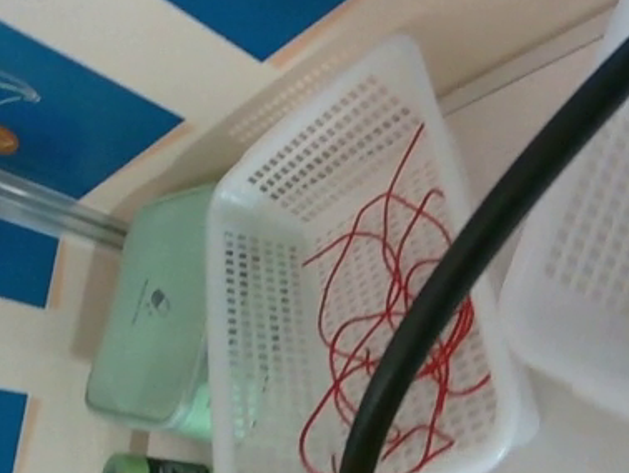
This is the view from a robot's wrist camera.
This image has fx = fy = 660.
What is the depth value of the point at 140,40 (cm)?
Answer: The depth is 59.9 cm.
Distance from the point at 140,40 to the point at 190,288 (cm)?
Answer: Roughly 23.5 cm in a straight line.
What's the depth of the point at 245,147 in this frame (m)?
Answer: Looks like 0.740 m.
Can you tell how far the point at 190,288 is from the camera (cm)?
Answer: Maybe 65.4 cm.
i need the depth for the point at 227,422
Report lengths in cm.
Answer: It's 51.3 cm away.
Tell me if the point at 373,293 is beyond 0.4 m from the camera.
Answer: Yes
